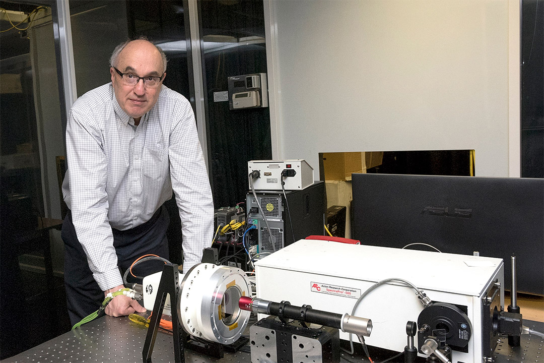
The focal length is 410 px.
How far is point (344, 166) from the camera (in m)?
2.932
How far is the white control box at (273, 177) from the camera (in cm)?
221.7
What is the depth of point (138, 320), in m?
1.263
